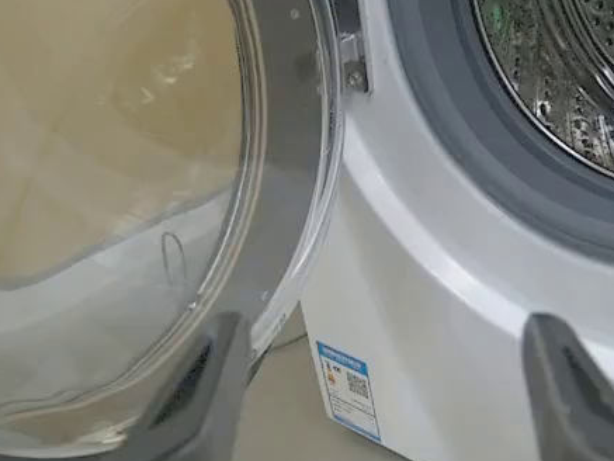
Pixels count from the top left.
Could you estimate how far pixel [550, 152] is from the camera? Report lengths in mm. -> 472 mm
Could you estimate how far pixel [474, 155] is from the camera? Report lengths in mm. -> 476 mm
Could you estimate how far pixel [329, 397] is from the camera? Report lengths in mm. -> 724 mm
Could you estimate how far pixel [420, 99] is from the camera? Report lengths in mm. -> 486 mm
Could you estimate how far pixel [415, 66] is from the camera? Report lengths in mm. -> 477 mm
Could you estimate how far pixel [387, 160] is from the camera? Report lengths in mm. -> 533 mm
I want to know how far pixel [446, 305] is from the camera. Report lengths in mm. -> 530 mm
